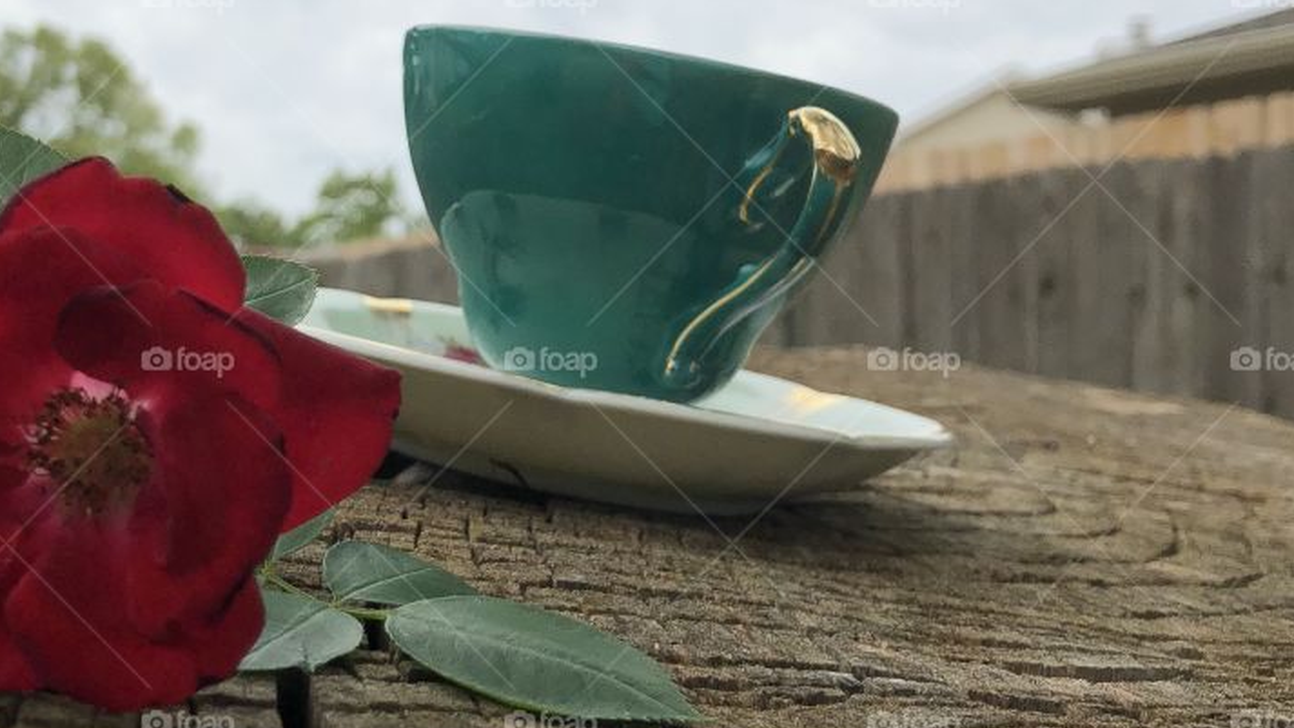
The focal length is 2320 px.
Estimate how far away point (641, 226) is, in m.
0.475
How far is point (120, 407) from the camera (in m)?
0.302
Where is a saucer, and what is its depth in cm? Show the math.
Location: (617, 427)
Edge pixels: (307, 329), (948, 445)
Size in pixels = √((948 − 307)² + (445 − 329)²) = 651 px
Physical size ≈ 12.4 cm
Distance = focal length × physical size ÷ size in pixels = 2320 × 12.4 ÷ 651 = 44.2 cm
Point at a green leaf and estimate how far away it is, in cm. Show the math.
Location: (538, 659)
Edge pixels: (389, 619), (696, 708)
Size in pixels = √((696 − 389)² + (708 − 619)²) = 320 px
Physical size ≈ 4.4 cm
Distance = focal length × physical size ÷ size in pixels = 2320 × 4.4 ÷ 320 = 31.9 cm
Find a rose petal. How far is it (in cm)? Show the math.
Location: (133, 227)
Edge pixels: (26, 186), (242, 271)
Size in pixels = √((242 − 26)² + (271 − 186)²) = 232 px
Physical size ≈ 3.0 cm
Distance = focal length × physical size ÷ size in pixels = 2320 × 3.0 ÷ 232 = 30.0 cm
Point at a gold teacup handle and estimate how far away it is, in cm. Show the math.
Location: (786, 255)
Edge pixels: (676, 373), (839, 118)
Size in pixels = √((839 − 676)² + (373 − 118)²) = 303 px
Physical size ≈ 6.1 cm
Distance = focal length × physical size ÷ size in pixels = 2320 × 6.1 ÷ 303 = 46.7 cm
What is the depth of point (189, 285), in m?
0.303
